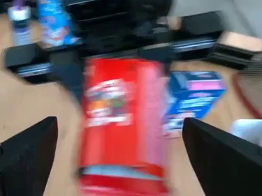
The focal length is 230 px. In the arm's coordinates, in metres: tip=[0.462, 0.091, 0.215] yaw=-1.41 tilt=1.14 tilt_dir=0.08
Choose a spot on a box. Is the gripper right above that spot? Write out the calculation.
Box: at (119, 115)
Going straight down, the gripper lands at: (123, 126)
Gap right in the image ≈ -0.003 m
Gap up in the image ≈ 0.001 m
Image right, in the arm's axes = (cos(yaw), sin(yaw)) = (cos(-1.41), sin(-1.41)) = (0.160, -0.987)
Image up, in the arm's axes = (-sin(yaw), cos(yaw)) = (0.987, 0.160)
Move = gap right × image right + gap up × image up = -0.003 × (0.160, -0.987) + 0.001 × (0.987, 0.160) = (0.001, 0.003) m
Goal = tip + move = (0.462, 0.091) + (0.001, 0.003) = (0.463, 0.094) m
Length of the move = √(0.001² + 0.003²) = 0.003 m
Lined up (within 0.02 m)? 0.003 < 0.02, so yes
